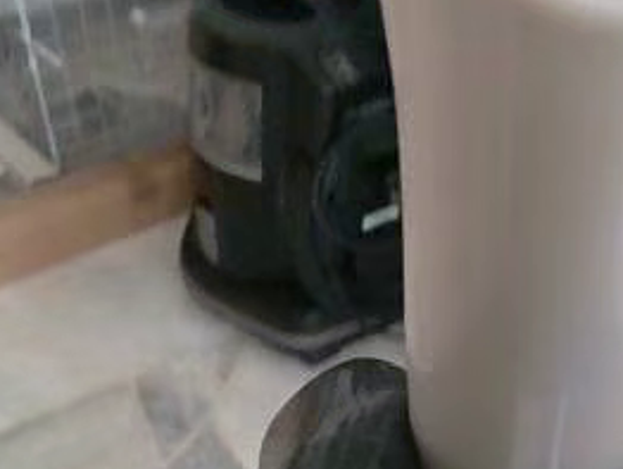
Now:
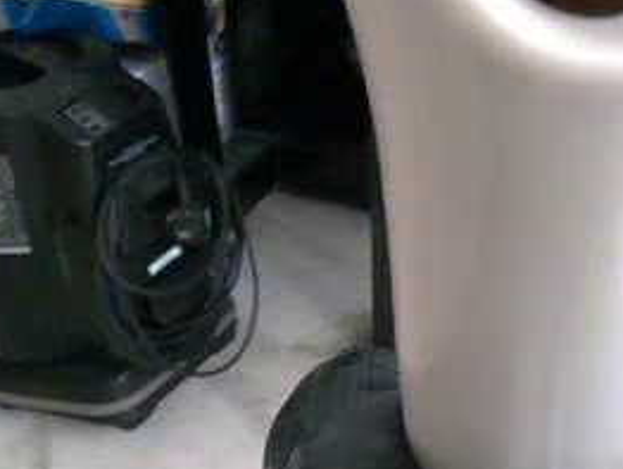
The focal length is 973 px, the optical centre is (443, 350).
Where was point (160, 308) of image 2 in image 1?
[363, 262]
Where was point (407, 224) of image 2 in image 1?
moved
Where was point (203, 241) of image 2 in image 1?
hidden
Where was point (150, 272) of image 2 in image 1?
[363, 226]
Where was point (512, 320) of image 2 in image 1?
moved
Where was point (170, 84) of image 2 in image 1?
hidden
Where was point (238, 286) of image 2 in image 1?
hidden
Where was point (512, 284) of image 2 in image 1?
moved
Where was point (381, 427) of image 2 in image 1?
on the gripper
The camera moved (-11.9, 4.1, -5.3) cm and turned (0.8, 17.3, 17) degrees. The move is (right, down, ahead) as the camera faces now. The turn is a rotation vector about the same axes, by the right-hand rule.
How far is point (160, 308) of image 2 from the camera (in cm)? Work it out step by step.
Same point in image 1: (363, 262)
Lens distortion: small
Without the rotation = (363, 262) rotated by (-0.8, -17.3, -17) degrees = (32, 344)
Shift in x = 32 - 160 = -128 px
Pixels from centre = 32 - 443 = -411 px
Depth = (focal length · move right - pixels from centre · move ahead) / shift = (973 · (-11.9) - (-411) · (-5.3)) / (-128) = (-11578.7 - 2178.3) / (-128) = -13757 / (-128) = 107.5 cm
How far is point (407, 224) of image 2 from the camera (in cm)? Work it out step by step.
Same point in image 1: it moved, so can't triangulate
Estimated depth ≈ 6.8 cm
